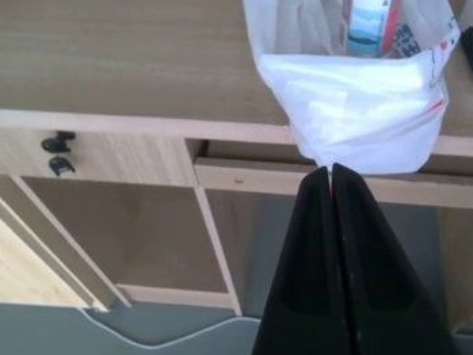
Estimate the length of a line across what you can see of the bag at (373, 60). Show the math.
Real size: about 16.2 cm
Edge pixels: (255, 60), (446, 60)
Size in the image = 446 - 255 = 191 px
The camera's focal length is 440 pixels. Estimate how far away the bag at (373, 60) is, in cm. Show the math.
Depth = focal length * real size / size in the image = 440 * 16.2 / 191 = 37.3 cm
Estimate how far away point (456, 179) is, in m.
0.509
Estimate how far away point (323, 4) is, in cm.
53.7
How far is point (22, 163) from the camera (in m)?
0.550
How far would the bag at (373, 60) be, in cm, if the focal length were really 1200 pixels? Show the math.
Depth = focal length * real size / size in the image = 1200 * 16.2 / 191 = 101.8 cm
